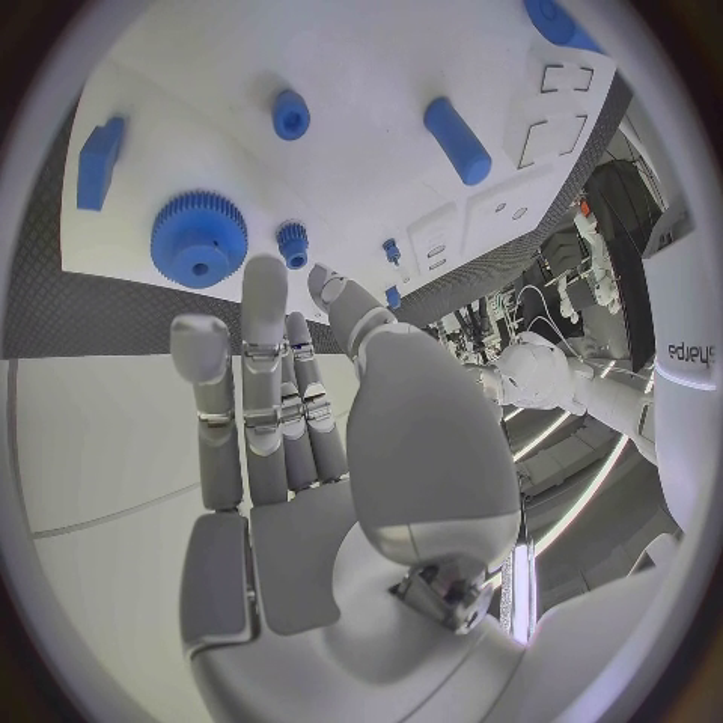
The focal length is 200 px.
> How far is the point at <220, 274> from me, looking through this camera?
11.2 cm.
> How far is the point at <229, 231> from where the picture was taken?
9.8 cm.
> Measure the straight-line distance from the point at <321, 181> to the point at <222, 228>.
6.5 cm.
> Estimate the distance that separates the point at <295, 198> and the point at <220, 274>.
6.4 cm.
